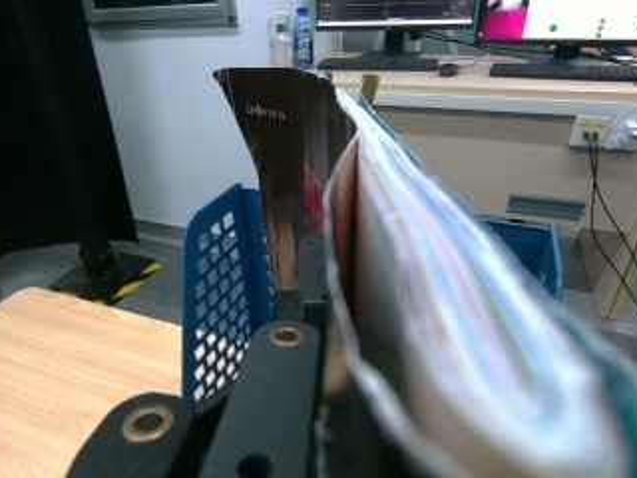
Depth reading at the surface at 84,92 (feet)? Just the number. 4.6
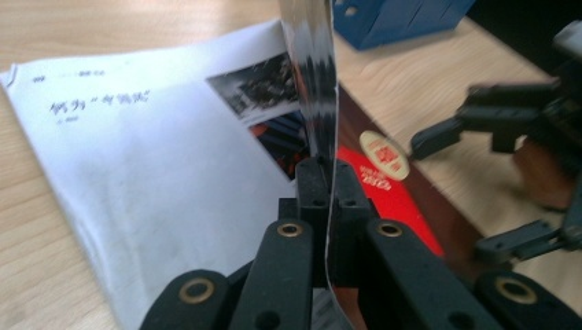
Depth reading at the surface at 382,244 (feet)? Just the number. 0.2
